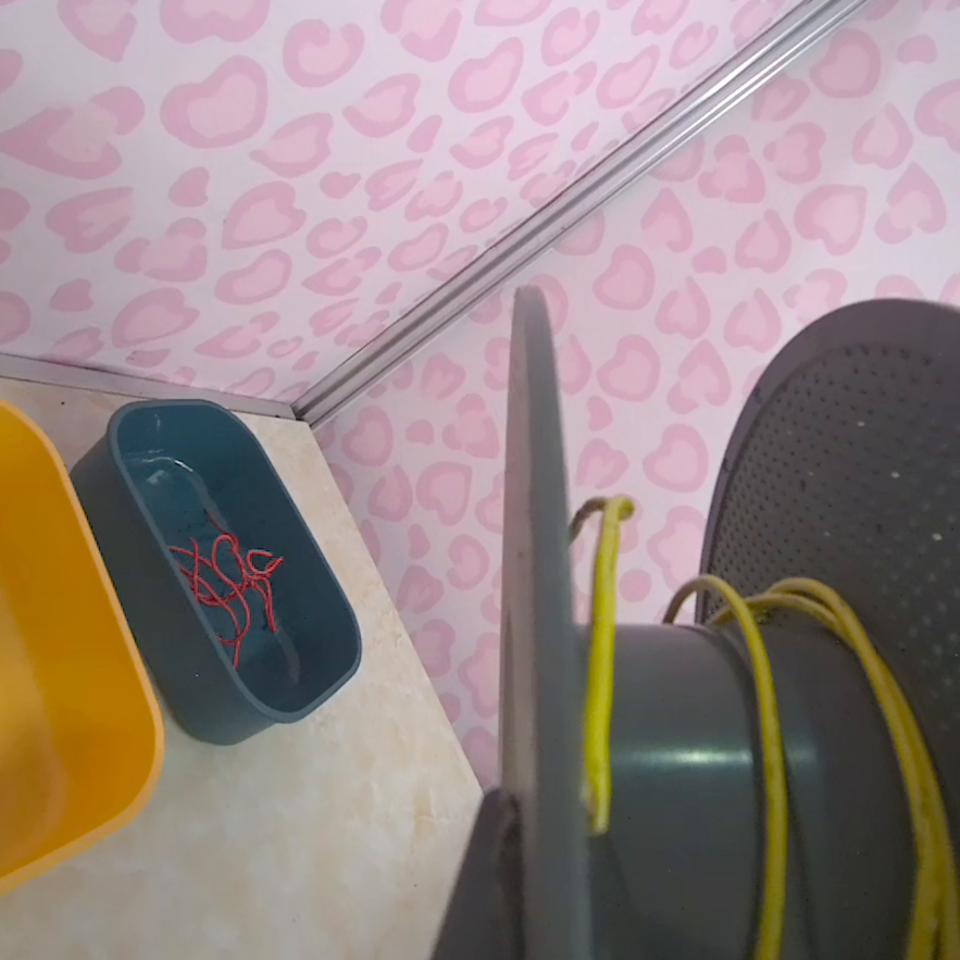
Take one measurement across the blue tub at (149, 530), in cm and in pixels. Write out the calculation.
Real size ≈ 25.4 cm
Opposite edges: (144, 402), (289, 723)
Size in pixels = √((289 − 144)² + (723 − 402)²) = 352 px
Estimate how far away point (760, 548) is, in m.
0.168
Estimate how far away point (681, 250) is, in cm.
82.9
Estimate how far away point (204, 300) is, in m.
0.649
